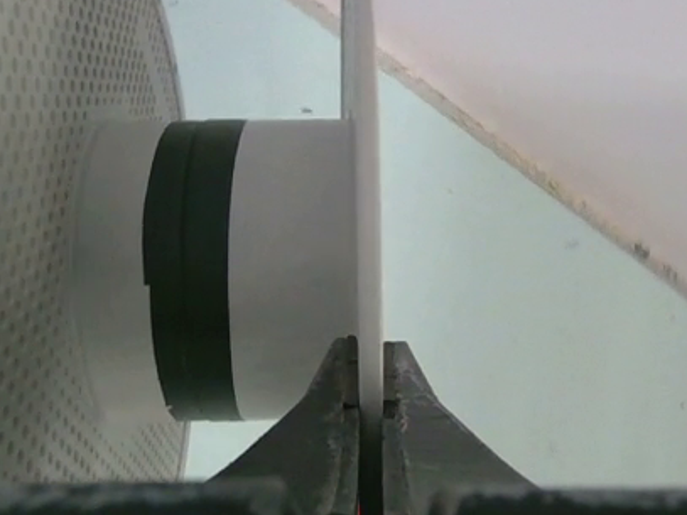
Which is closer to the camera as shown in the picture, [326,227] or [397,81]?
[326,227]

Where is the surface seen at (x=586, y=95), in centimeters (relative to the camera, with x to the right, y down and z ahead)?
(17.4, -11.6, 51.1)

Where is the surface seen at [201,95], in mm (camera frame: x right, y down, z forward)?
(-80, -92, 419)

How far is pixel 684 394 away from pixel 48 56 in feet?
2.022

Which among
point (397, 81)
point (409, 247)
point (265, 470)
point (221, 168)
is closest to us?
point (265, 470)

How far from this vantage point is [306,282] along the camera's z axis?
15.5cm

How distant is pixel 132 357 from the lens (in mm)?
165

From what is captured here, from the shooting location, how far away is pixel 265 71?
1.476 ft

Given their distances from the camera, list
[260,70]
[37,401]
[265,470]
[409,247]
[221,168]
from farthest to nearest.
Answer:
[409,247] → [260,70] → [221,168] → [37,401] → [265,470]

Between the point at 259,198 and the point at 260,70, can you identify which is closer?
the point at 259,198

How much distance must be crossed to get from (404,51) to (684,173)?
24.0 centimetres

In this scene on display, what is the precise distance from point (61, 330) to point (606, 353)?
50.3cm

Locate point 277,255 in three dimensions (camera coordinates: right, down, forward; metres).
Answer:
(-0.014, 0.000, 0.156)

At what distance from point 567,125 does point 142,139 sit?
0.432m

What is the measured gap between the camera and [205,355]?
0.162 metres

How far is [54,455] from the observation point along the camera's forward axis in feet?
0.495

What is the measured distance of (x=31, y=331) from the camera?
0.469 feet

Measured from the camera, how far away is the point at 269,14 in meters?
0.464

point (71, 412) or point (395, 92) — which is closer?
point (71, 412)

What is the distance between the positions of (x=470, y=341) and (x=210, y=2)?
272mm

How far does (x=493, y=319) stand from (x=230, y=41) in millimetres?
255

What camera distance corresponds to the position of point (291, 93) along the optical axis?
0.457 m

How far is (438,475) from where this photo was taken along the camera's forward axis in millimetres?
80
